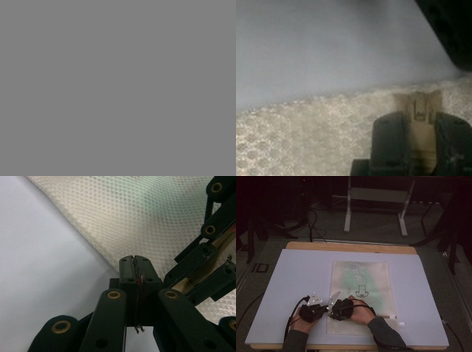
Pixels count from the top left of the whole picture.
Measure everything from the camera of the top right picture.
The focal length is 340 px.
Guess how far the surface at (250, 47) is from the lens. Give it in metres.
About 0.133 metres

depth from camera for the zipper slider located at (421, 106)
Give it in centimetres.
About 9.9 centimetres

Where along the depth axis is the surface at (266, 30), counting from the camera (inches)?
About 5.3 inches

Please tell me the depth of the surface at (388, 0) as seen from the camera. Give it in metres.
About 0.133 metres

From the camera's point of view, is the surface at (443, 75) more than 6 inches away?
No

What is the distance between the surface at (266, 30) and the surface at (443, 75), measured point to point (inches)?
About 2.7 inches

